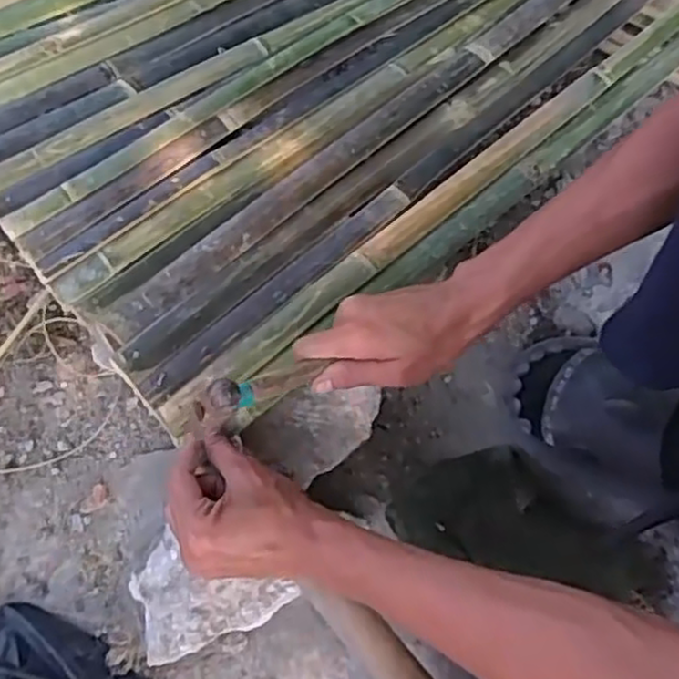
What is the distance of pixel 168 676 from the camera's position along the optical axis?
1.946 feet

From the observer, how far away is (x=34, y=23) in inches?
27.49

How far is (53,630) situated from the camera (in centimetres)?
57.4

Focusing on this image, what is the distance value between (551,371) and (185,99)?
0.45m

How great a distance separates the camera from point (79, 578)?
60.3 centimetres

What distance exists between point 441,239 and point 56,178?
37.6cm

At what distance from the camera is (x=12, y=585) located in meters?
0.60

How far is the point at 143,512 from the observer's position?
24.31 inches

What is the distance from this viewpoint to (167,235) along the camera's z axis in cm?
62.6

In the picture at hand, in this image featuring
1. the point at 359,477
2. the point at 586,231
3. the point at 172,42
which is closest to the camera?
the point at 586,231

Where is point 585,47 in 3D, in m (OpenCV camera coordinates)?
(0.299, -0.356, 0.821)

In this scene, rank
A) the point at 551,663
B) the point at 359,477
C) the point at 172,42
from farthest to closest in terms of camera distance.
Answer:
the point at 172,42
the point at 359,477
the point at 551,663

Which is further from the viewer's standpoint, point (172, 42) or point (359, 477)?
point (172, 42)

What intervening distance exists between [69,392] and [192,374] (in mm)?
146

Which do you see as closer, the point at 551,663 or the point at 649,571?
the point at 551,663

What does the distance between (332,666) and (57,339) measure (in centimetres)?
37.7

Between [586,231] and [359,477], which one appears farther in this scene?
[359,477]

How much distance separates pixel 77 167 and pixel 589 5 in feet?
2.15

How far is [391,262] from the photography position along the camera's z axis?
2.164 ft

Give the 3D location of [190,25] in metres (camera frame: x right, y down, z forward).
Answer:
(-0.171, -0.360, 0.740)

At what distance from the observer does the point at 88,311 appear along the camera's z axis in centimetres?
59.0

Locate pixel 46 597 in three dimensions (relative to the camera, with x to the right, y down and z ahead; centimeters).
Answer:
(-24.5, 21.0, 59.6)

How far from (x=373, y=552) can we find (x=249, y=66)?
0.51 metres
